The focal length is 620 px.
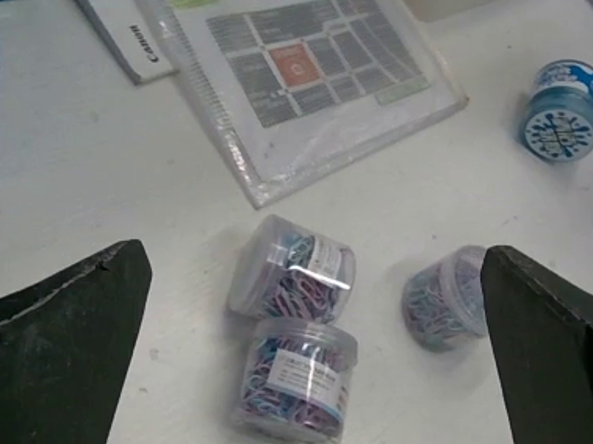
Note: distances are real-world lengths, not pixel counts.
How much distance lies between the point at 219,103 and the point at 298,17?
0.114 metres

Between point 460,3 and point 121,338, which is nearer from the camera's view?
point 121,338

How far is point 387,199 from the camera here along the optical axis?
1.488ft

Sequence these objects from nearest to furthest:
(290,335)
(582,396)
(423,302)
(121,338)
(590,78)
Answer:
1. (582,396)
2. (121,338)
3. (290,335)
4. (423,302)
5. (590,78)

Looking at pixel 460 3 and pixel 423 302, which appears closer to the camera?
pixel 423 302

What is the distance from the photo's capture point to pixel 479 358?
42.9cm

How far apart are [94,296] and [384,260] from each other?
1.058ft

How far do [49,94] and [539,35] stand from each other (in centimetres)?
49.6

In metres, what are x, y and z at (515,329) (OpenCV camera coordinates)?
(0.044, 0.021, 0.122)

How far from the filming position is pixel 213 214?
39.1 centimetres

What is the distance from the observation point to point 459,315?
38.3 cm

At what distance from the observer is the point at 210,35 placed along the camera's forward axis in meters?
0.435

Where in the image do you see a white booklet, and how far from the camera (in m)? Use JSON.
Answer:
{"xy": [119, 42], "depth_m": 0.405}

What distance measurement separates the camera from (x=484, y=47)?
1.905ft

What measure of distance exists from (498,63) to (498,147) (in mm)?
104

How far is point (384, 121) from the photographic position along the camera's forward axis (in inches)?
18.88

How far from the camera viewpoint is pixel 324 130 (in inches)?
17.71

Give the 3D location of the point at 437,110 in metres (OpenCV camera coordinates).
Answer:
(0.119, -0.094, 0.508)
